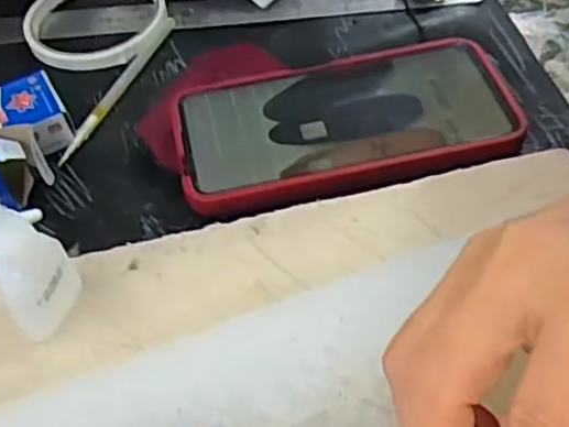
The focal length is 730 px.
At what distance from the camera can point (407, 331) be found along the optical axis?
204mm

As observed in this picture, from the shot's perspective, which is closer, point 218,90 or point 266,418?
point 266,418

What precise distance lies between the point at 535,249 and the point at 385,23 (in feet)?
0.89

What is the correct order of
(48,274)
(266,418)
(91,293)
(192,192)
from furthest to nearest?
1. (192,192)
2. (91,293)
3. (48,274)
4. (266,418)

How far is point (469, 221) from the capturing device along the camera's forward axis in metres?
0.30

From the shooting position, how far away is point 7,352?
0.28 meters

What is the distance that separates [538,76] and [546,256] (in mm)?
228

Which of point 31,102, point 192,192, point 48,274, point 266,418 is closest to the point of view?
point 266,418

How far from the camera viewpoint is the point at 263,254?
11.77 inches

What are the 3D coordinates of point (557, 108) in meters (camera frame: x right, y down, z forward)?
(0.138, -0.053, 0.373)

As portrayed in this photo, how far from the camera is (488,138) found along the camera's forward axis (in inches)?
13.70

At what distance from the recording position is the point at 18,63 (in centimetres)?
43.6

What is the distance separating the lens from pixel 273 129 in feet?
1.17

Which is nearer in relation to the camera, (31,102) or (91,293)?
(91,293)

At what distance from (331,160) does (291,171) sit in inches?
0.79

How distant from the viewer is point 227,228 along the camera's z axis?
309mm

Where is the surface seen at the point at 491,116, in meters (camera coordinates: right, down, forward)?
(0.100, -0.047, 0.356)

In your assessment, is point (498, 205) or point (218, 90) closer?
point (498, 205)

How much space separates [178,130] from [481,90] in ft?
0.50

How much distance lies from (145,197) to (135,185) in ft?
0.04

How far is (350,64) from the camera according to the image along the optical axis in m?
0.39

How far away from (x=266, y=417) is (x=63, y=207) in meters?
0.17

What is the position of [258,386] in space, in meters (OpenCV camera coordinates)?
(-0.009, 0.057, 0.240)
